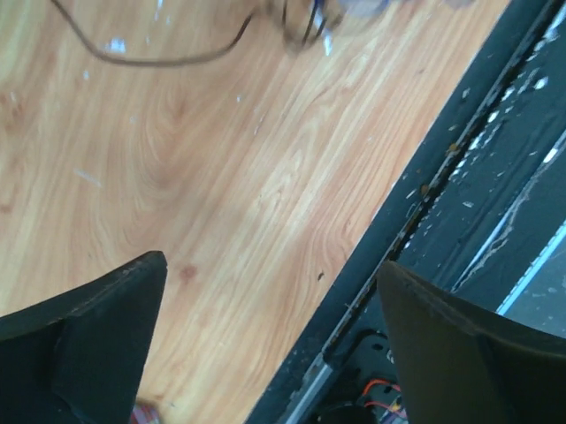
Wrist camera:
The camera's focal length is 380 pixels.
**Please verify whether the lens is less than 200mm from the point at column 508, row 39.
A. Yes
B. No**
B.

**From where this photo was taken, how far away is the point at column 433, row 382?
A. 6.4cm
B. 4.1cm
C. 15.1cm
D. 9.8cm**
D.

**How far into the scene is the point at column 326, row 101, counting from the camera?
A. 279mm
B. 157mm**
A.

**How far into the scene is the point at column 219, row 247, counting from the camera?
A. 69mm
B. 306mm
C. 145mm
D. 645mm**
B.

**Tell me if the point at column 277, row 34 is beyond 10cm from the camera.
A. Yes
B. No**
A.

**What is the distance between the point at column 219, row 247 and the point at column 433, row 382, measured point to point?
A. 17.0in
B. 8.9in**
B.

